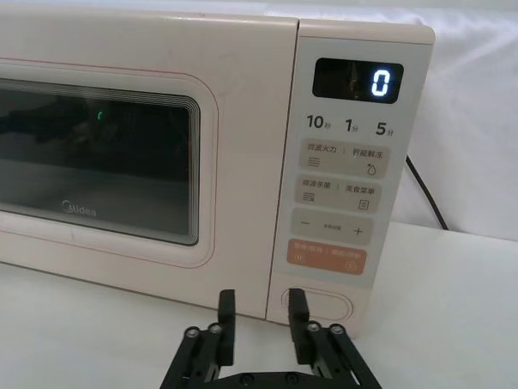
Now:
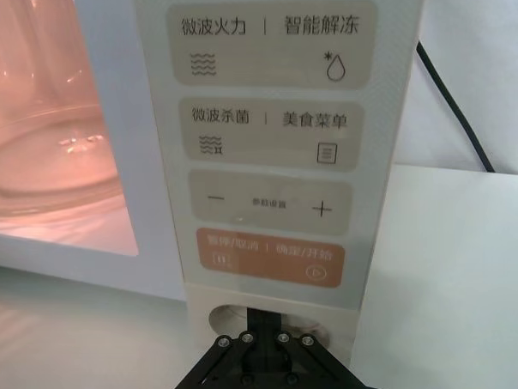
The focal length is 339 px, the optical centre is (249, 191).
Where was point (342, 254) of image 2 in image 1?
[365, 255]
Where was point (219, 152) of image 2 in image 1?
[312, 200]
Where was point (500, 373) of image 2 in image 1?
[446, 344]
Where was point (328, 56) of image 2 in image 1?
[369, 165]
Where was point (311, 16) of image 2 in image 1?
[364, 150]
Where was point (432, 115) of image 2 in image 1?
[406, 186]
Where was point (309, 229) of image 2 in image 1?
[350, 241]
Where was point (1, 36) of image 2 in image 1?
hidden
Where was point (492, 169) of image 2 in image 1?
[446, 227]
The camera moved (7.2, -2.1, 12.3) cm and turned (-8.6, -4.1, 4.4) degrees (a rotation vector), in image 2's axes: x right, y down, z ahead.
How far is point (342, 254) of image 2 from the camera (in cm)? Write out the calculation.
Match in image 1: (365, 255)
Lens distortion: small
Corrected for the turn = (365, 255) rotated by (8.6, 4.1, -4.4) degrees = (394, 194)
Shift in y = 194 - 254 = -60 px
Pixels from centre = 194 - 191 = 3 px
Depth = (focal length * move down - pixels from centre * move ahead) / shift = (339 * (-2.1) - 3 * 12.3) / (-60) = (-711.9 - 36.9) / (-60) = -748.8 / (-60) = 12.5 cm
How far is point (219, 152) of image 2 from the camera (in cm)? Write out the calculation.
Match in image 1: (312, 200)
Lens distortion: small
Corrected for the turn = (312, 200) rotated by (8.6, 4.1, -4.4) degrees = (337, 143)
Shift in x = 337 - 219 = 118 px
Pixels from centre = 337 - 249 = 88 px
Depth = (focal length * move right - pixels from centre * move ahead) / shift = (339 * 7.2 - 88 * 12.3) / 118 = (2440.8 - 1082.4) / 118 = 1358.4 / 118 = 11.5 cm
